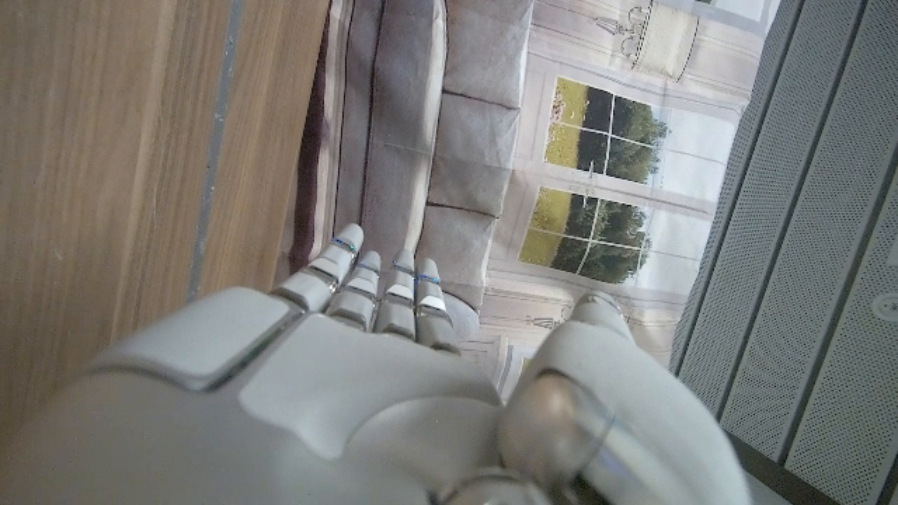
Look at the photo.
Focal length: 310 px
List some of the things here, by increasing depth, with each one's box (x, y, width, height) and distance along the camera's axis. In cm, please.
- gray perforated metal panel: [679, 0, 184, 412], 119.9 cm
- gray perforated metal panel: [669, 0, 134, 375], 134.0 cm

